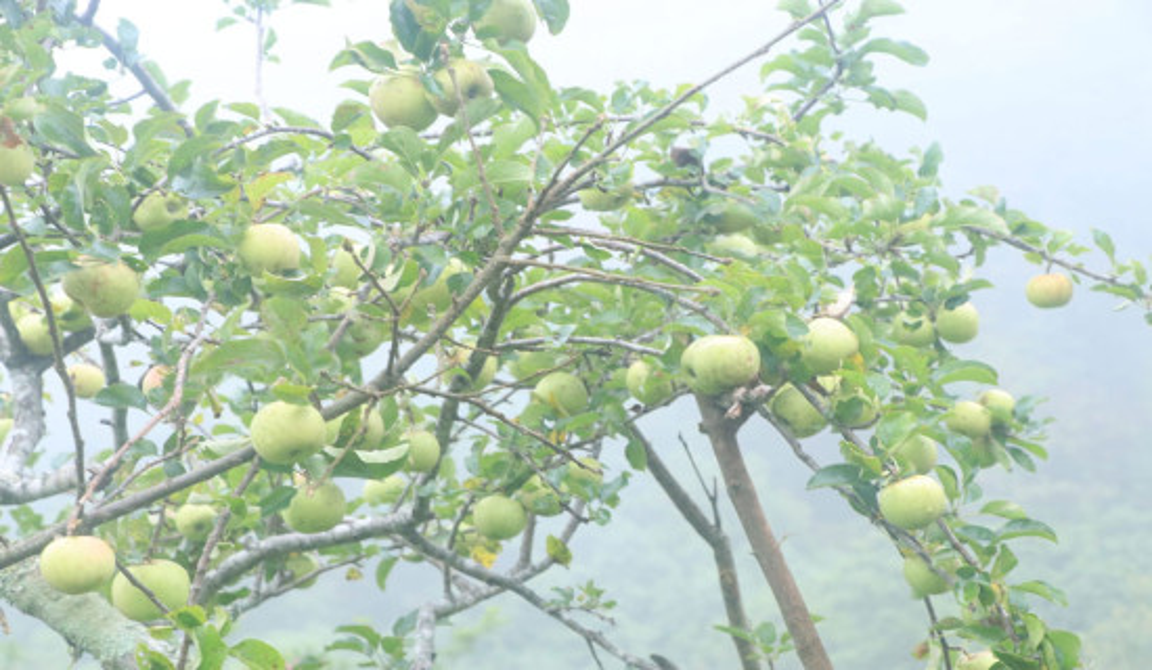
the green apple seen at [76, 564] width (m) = 0.06
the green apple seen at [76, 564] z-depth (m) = 1.37
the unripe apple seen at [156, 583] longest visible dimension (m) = 0.08
